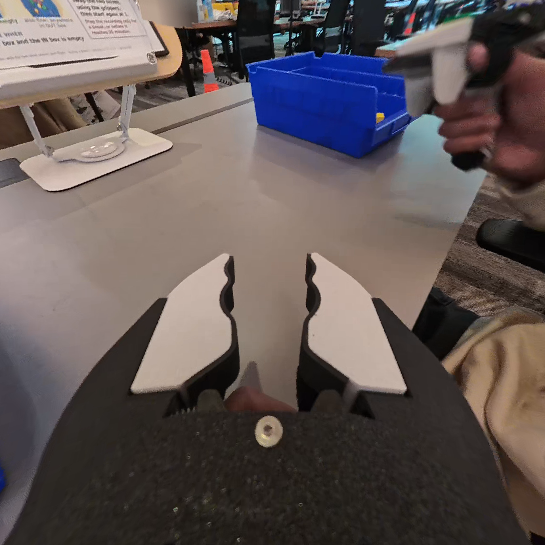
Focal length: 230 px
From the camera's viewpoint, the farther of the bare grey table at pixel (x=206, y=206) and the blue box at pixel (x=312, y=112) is the blue box.
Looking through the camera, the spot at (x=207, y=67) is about 1.54 metres away.
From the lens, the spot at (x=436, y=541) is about 0.04 metres away.
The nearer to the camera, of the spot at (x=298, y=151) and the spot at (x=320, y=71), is the spot at (x=298, y=151).
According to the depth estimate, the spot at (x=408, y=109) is 0.27 metres from the camera.
